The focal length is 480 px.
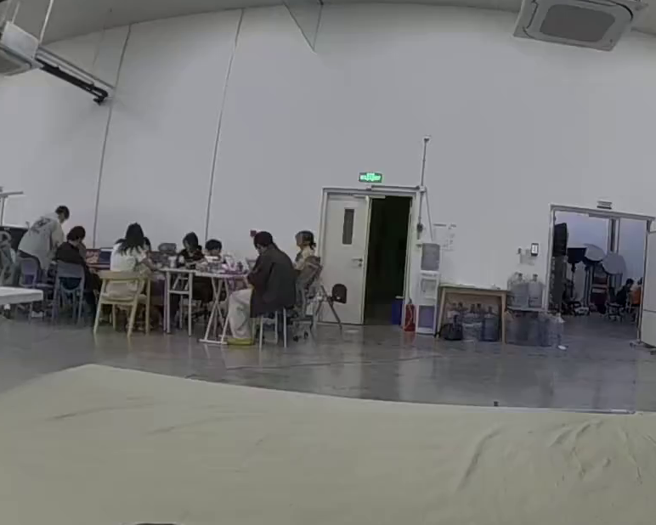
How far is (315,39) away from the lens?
7.744 metres

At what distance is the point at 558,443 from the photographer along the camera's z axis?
93.7 cm

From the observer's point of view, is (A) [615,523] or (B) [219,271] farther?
(B) [219,271]

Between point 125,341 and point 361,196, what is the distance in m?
4.166

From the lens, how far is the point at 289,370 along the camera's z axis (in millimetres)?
4223

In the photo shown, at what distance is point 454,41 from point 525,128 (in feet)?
6.189

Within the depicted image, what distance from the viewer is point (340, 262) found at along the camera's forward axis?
7.614 meters

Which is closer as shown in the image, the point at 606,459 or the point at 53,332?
the point at 606,459

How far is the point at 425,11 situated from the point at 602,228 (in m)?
4.790

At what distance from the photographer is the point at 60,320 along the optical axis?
5.955 m

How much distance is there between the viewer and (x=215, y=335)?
540.9cm

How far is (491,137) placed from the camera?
23.224ft

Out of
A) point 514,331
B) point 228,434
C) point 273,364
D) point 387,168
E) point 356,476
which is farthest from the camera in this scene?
point 387,168

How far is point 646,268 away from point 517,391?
4225 mm

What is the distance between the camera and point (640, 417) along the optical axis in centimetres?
108.6

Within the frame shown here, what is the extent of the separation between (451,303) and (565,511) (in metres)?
6.246

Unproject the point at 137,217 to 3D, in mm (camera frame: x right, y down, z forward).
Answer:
(-3408, -806, 8318)

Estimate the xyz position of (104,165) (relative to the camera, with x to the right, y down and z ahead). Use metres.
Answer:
(-4.214, -1.794, 8.509)

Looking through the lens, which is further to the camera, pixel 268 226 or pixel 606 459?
pixel 268 226

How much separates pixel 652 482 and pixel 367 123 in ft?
24.008

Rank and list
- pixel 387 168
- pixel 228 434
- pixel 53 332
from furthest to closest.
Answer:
pixel 387 168, pixel 53 332, pixel 228 434

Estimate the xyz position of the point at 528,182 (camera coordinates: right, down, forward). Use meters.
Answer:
(3.030, -1.291, 6.930)

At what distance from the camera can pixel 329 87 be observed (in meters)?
7.662
